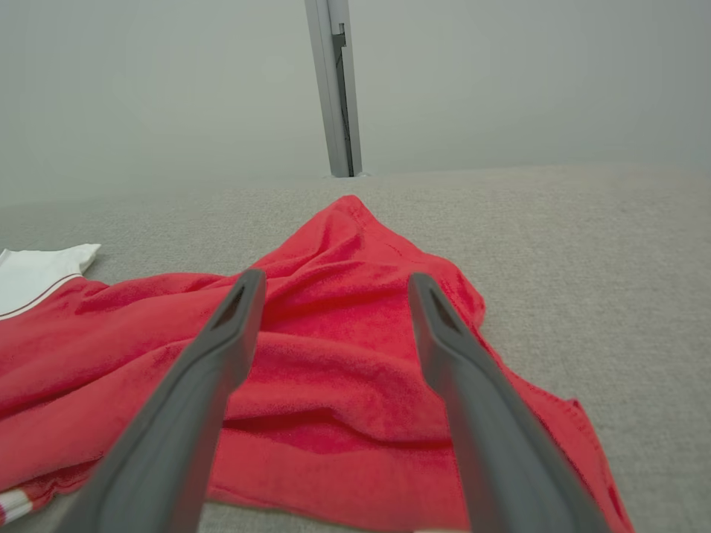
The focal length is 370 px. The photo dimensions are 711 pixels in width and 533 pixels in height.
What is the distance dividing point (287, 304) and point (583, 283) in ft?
0.615

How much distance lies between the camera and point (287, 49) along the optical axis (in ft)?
1.944

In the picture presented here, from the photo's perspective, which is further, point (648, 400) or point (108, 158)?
point (108, 158)

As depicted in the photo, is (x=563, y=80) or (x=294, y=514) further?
(x=563, y=80)

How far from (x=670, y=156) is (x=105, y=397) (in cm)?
84.4

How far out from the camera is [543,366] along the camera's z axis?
0.191 meters

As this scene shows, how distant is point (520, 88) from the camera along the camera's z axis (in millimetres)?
594

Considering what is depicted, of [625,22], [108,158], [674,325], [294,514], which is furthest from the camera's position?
[108,158]

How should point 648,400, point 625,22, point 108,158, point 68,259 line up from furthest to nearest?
1. point 108,158
2. point 625,22
3. point 68,259
4. point 648,400

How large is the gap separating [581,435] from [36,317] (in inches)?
12.86

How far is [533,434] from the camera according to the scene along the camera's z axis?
0.064 meters

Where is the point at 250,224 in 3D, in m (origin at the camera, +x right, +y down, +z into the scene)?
(-0.098, -0.040, 0.335)

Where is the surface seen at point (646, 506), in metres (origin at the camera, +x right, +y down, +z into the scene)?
(0.114, 0.094, 0.141)

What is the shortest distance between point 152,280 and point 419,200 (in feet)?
0.776

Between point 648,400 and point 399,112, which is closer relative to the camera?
point 648,400

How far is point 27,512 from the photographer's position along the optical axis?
0.500 feet

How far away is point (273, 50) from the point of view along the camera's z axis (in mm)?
595

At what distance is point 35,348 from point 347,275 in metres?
0.194

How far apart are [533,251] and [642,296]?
0.069 metres

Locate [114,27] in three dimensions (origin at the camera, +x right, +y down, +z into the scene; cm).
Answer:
(-41.9, -41.7, 59.4)

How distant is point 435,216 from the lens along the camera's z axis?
31.7cm

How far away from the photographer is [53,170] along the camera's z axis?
0.781 m

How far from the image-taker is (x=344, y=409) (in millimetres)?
158
